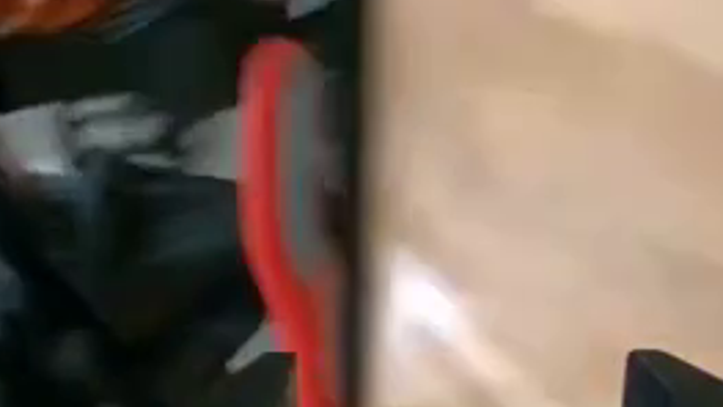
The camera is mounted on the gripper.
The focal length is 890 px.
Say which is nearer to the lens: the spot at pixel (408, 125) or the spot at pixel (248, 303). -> spot at pixel (248, 303)
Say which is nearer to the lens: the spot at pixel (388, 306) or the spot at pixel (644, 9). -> spot at pixel (644, 9)
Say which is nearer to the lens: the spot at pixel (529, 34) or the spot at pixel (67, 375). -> spot at pixel (67, 375)
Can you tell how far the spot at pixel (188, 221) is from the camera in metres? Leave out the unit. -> 0.268
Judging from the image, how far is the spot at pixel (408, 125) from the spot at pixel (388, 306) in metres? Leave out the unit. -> 0.152
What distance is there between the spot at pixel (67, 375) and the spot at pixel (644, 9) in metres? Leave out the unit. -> 0.262
